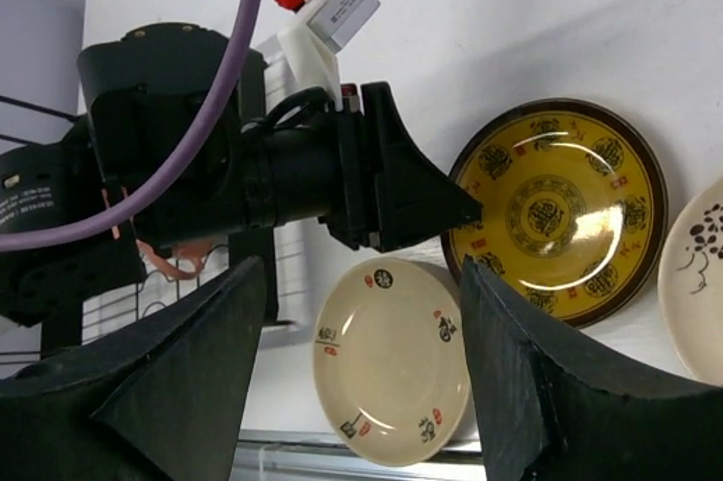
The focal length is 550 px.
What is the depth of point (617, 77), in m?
0.347
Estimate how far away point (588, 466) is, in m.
0.058
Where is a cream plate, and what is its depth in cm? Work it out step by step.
Location: (390, 361)
Edges: (375, 258), (402, 465)
Size in pixels = sqrt((402 - 375)**2 + (465 - 258)**2) = 209 px
Actual size ~ 15.2 cm
Depth = focal length * actual size / size in pixels = 550 * 15.2 / 209 = 40.0 cm
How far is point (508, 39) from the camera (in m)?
0.402
